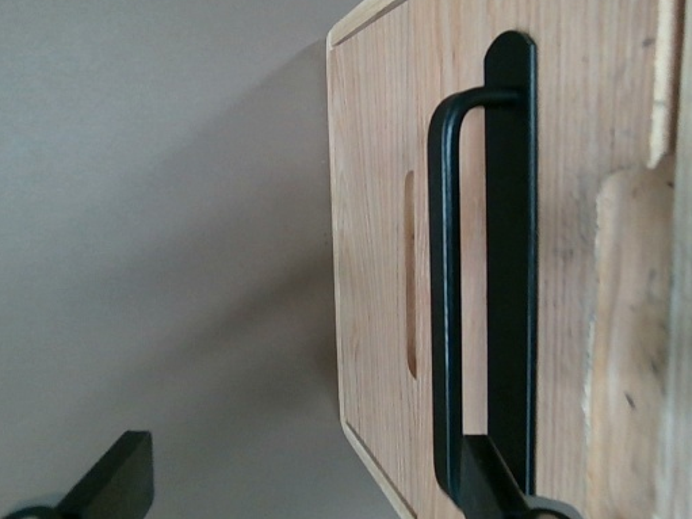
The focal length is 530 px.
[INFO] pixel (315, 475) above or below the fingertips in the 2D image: Below
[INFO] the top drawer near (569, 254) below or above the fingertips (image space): Above
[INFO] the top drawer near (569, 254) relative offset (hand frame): Right by 3.4 inches, up by 1.9 inches, forward by 0.6 inches
